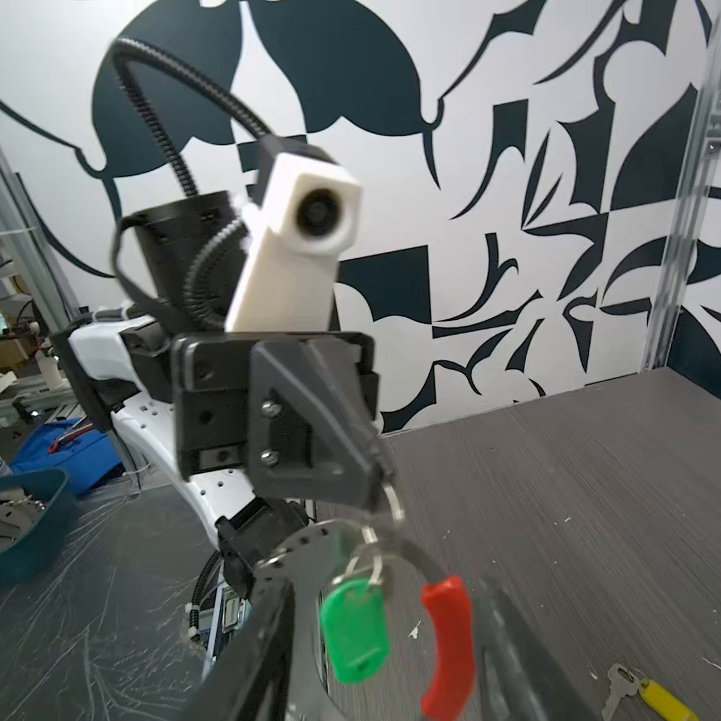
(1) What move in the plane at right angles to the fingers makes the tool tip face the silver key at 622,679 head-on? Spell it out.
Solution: right twenty-three centimetres, down thirty-four centimetres
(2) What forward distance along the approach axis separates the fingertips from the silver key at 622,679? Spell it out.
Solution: fifteen centimetres
